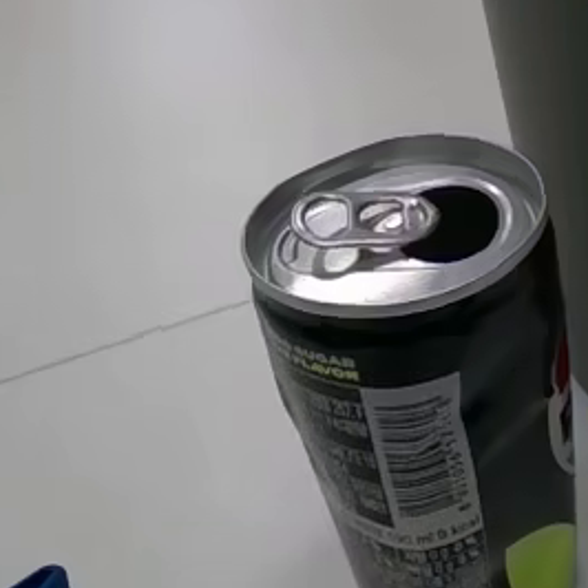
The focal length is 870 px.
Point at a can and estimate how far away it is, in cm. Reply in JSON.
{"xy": [418, 339], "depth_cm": 13.1}
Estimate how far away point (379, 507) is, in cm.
15.5
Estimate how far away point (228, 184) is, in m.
0.384
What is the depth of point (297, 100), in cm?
44.0
